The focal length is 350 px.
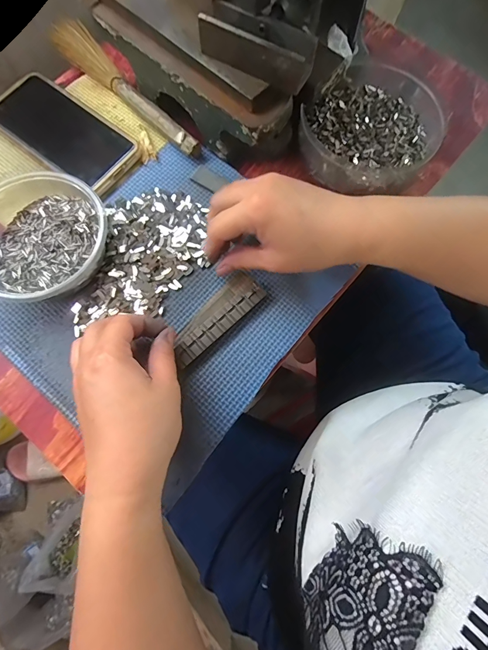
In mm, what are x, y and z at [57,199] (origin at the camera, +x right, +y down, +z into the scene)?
(-166, -112, 308)

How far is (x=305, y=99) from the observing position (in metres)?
0.318

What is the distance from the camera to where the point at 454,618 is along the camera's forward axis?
14.9cm

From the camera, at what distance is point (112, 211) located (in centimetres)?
32.9

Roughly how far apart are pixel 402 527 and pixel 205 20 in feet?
1.210

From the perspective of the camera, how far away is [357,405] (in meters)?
0.378

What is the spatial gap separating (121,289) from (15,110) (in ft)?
0.764

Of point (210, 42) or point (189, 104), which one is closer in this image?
point (210, 42)

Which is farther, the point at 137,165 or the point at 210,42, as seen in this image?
the point at 137,165

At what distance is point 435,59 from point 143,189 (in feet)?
1.263

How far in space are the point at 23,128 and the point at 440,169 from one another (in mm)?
435

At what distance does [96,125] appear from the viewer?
0.349 m

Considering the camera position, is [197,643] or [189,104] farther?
[189,104]

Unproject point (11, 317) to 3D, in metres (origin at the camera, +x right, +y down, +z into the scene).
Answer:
(-0.207, -0.007, 0.308)

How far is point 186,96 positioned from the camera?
0.314 metres

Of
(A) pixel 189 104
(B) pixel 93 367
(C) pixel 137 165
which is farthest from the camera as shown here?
(C) pixel 137 165

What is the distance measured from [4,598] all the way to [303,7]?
1.107 metres

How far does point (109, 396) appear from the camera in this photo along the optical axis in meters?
0.210

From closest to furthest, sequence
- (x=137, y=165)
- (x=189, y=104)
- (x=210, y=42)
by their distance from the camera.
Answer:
(x=210, y=42), (x=189, y=104), (x=137, y=165)

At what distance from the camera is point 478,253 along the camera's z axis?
27.9cm

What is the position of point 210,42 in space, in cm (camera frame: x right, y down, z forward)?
(-2.7, -22.6, 27.7)

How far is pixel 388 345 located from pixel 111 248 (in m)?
0.351

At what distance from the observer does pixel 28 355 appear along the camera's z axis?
0.298 metres
